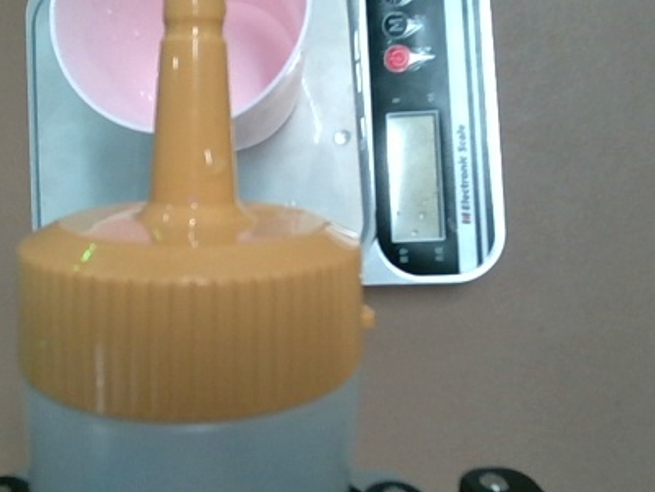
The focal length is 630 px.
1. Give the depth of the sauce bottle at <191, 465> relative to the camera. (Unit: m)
From where the picture was taken, the sauce bottle at <191, 465> is about 0.077 m away.
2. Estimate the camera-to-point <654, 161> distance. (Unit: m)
In this image, the depth of point <654, 161> is roughly 0.283 m.
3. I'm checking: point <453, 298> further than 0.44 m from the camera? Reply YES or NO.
NO
